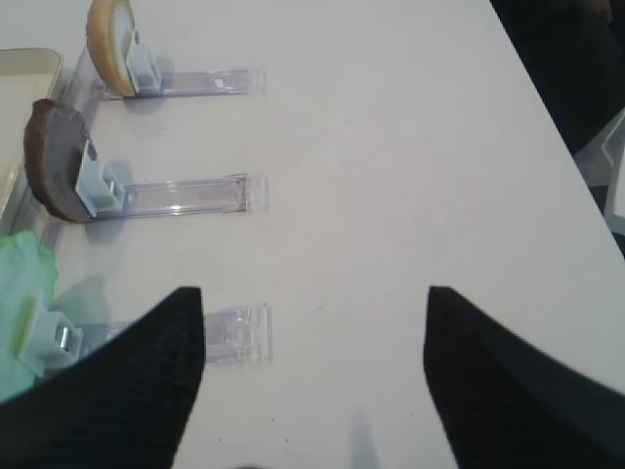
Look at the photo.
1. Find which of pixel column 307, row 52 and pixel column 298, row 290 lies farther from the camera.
pixel column 307, row 52
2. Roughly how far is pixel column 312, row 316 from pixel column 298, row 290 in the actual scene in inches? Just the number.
0.9
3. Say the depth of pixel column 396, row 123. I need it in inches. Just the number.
17.9
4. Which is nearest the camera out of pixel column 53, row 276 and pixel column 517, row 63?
pixel column 53, row 276
